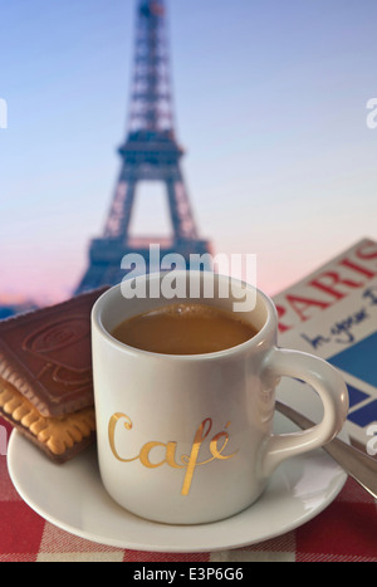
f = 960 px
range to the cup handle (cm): 33.2
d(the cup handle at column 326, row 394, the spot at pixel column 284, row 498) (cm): 4.8
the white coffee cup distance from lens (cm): 32.8
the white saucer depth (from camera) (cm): 33.6
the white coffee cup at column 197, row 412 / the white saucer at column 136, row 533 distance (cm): 4.9
